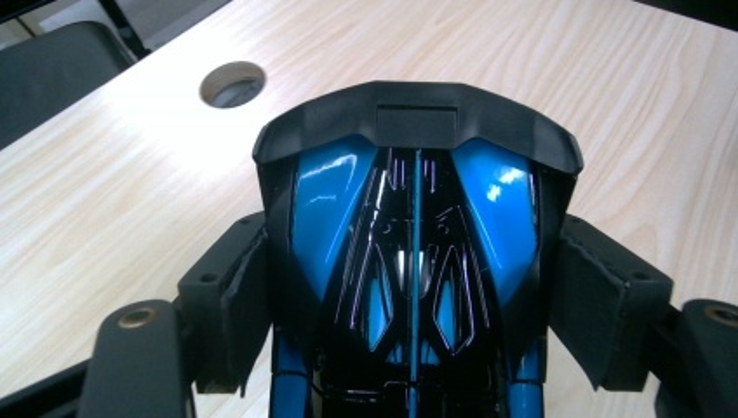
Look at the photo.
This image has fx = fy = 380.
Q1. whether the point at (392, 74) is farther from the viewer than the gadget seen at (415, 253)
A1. Yep.

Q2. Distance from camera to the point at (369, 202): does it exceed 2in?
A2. Yep.

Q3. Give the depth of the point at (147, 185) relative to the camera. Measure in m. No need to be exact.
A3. About 0.24m.

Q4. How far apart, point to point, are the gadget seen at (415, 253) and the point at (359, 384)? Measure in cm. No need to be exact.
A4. About 3cm.

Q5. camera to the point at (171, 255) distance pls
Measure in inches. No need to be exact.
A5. About 8in.

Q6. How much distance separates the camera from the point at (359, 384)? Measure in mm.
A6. About 79mm.

